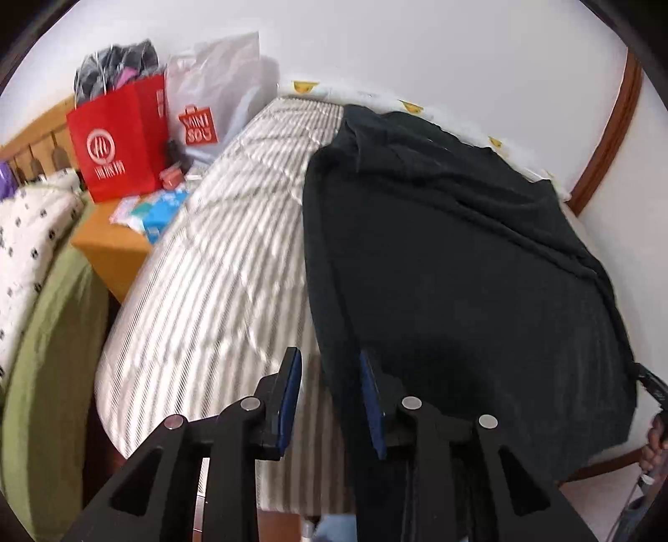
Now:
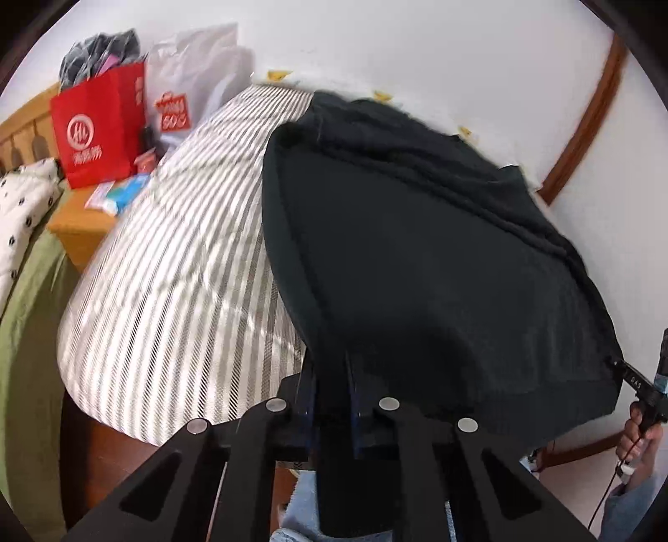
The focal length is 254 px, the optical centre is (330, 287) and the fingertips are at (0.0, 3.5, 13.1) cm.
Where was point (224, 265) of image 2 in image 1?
[271, 320]
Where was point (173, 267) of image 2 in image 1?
[215, 321]
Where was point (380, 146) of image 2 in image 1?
[419, 173]
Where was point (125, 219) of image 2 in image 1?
[157, 259]
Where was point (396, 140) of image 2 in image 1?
[434, 165]
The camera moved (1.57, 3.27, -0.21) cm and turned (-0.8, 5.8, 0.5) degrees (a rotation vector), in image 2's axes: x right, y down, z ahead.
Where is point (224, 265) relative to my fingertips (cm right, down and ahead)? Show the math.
Match in image 1: (271, 320)
Lens distortion: small
Corrected for the turn = (271, 320) rotated by (0.8, -5.8, -0.5) degrees = (244, 318)
Shift in y = 318 - 265 = 53 px
Pixels from centre = 318 - 287 = 31 px
Depth = (focal length * move down - pixels from centre * move ahead) / shift = (254 * 3.27 - 31 * (-0.21)) / 53 = (830.58 - (-6.51)) / 53 = 837.09 / 53 = 15.8 cm
Right of the camera ≈ -7.0 cm
Down from the camera ≈ -1.5 cm
Offset = (right, down, depth) - fingertips = (-7.0, -1.5, 15.8) - (0.0, 3.5, 13.1) = (-7.0, -5.0, 2.7) cm
Between the fingers? no
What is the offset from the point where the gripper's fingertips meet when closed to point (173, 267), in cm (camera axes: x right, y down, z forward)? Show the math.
Match in image 1: (215, 321)
Lens distortion: too large to triangulate
Estimated depth ≈ 14.1 cm
Right of the camera ≈ -10.2 cm
Down from the camera ≈ -1.3 cm
Offset = (right, down, depth) - fingertips = (-10.2, -1.3, 14.1) - (0.0, 3.5, 13.1) = (-10.2, -4.8, 1.0) cm
Between the fingers? no
